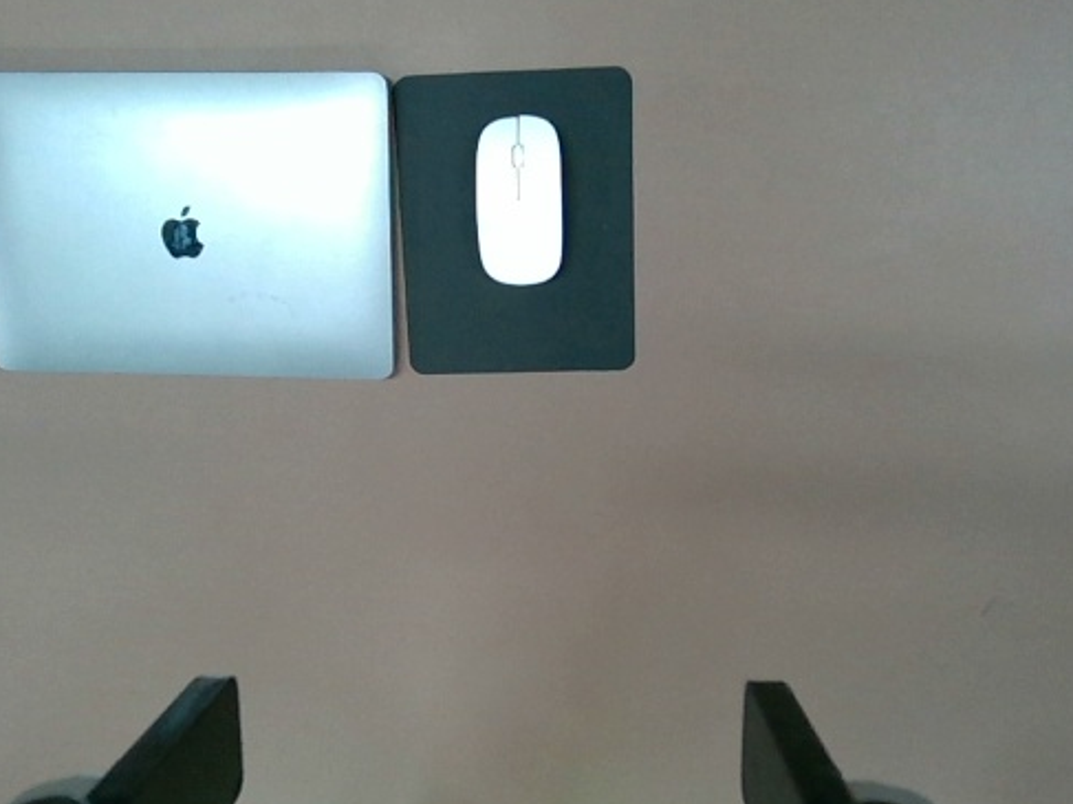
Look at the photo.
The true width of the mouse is six centimetres.
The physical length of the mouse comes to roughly twelve centimetres.
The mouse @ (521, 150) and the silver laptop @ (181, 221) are twenty-five centimetres apart.
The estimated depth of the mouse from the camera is fifty-nine centimetres.
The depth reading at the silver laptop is sixty-one centimetres.
